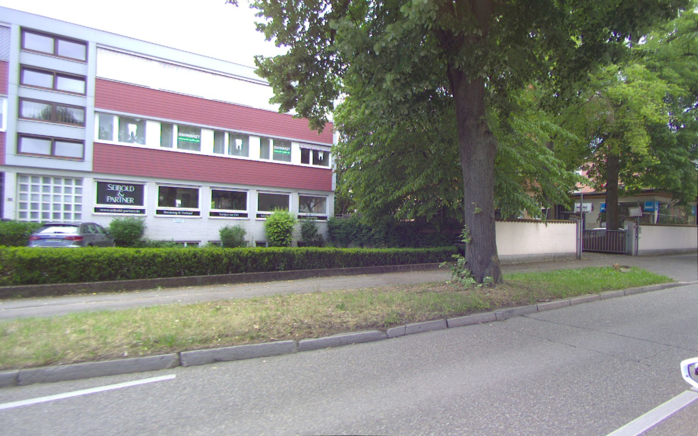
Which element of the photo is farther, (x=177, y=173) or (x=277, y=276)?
(x=177, y=173)

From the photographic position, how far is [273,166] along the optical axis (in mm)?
21875

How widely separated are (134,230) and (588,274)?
18596mm

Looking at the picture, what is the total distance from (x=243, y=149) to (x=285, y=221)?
491 centimetres

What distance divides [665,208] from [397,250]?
110ft

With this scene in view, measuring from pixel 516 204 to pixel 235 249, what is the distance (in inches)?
367

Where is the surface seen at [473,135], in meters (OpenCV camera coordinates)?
(2.63, -1.76, 7.70)

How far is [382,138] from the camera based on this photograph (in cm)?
1438

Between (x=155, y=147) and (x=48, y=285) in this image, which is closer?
(x=48, y=285)

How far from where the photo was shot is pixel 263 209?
21.9 metres

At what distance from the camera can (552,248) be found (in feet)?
53.3

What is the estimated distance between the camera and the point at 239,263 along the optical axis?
9.41m

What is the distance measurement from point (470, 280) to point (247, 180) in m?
16.6

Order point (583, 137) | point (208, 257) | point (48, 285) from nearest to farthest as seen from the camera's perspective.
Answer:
1. point (48, 285)
2. point (208, 257)
3. point (583, 137)

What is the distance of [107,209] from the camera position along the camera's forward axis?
697 inches

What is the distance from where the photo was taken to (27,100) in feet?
58.3

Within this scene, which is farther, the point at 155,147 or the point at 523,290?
the point at 155,147

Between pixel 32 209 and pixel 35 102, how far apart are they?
6245 mm

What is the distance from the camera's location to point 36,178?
16543 mm

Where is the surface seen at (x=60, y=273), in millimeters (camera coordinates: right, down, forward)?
(-5960, 1029, 7329)

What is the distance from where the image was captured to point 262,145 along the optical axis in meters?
22.1

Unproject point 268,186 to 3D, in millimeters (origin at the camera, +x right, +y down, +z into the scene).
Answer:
(-5123, -2046, 22008)

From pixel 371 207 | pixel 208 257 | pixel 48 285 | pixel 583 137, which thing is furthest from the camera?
pixel 583 137
